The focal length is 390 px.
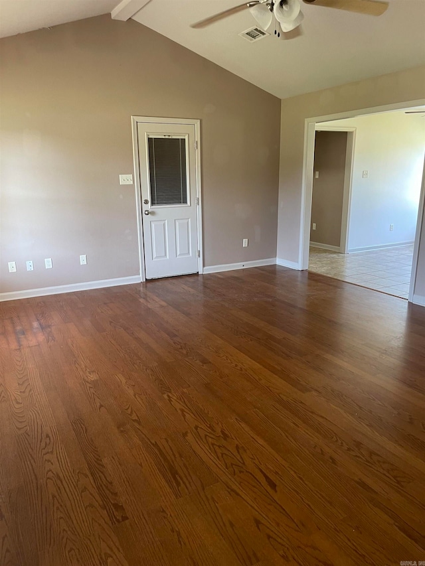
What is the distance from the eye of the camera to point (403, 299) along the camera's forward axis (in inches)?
180

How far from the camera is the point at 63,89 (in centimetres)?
450

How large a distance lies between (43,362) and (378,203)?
6.66m

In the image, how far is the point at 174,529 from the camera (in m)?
1.61

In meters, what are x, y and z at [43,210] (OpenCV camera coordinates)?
(-2.01, -0.87, 4.65)

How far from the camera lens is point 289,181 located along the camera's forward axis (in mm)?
6012

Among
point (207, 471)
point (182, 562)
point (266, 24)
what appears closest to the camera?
point (182, 562)

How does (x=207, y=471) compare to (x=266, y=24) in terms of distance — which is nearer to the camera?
(x=207, y=471)

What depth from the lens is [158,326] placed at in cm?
379

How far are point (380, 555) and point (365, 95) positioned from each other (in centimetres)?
460

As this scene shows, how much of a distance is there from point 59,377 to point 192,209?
3.34 metres

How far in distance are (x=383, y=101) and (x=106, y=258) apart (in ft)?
12.4

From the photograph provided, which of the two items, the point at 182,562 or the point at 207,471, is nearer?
the point at 182,562

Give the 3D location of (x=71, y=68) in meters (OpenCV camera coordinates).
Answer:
(-1.62, -2.47, 4.50)

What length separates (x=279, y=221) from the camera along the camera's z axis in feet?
20.8

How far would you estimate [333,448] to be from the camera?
207 centimetres

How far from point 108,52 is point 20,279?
2.91 metres

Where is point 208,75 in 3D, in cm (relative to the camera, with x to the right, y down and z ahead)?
(-5, -281, 529)

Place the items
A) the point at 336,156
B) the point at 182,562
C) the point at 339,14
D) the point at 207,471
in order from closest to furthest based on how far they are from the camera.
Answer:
the point at 182,562
the point at 207,471
the point at 339,14
the point at 336,156

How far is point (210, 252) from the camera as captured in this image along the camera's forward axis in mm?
5887

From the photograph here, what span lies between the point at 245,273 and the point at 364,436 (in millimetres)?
3900

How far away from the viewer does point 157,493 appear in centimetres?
179

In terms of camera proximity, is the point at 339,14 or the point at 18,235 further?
the point at 18,235
